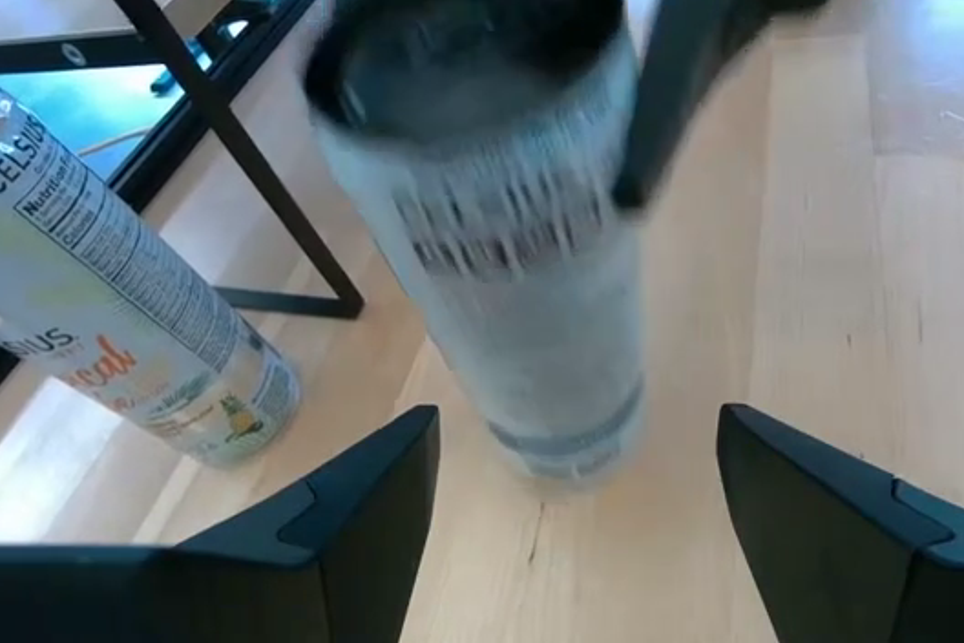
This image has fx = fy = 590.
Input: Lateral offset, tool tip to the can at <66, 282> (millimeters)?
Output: left: 139 mm
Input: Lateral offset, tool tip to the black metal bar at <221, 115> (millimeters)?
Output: left: 110 mm
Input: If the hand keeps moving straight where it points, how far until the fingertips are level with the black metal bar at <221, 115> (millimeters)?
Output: 113 mm
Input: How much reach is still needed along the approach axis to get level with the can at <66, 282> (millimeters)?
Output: 65 mm
